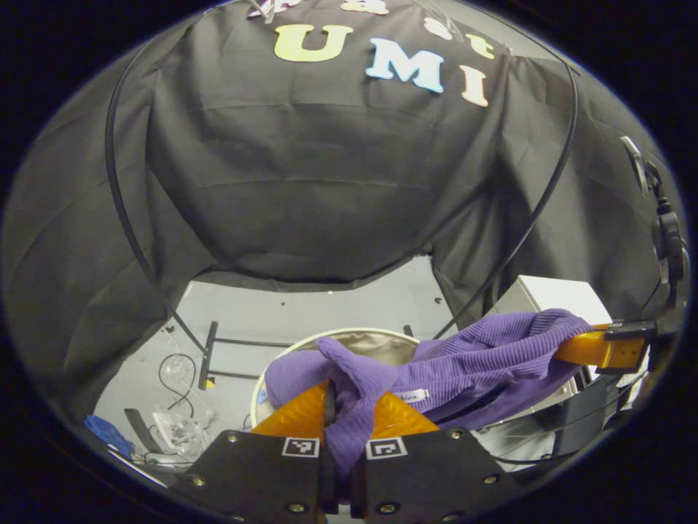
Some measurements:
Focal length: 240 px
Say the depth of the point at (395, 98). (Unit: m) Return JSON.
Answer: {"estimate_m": 0.702}
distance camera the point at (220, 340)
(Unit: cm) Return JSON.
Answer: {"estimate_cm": 102.6}
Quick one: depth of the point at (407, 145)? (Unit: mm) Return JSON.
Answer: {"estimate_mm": 861}
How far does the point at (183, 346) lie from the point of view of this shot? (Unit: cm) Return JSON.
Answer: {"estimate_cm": 96.2}
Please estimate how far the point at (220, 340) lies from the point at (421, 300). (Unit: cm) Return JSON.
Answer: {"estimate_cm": 116.6}
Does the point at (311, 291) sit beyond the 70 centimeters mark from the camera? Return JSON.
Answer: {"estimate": true}
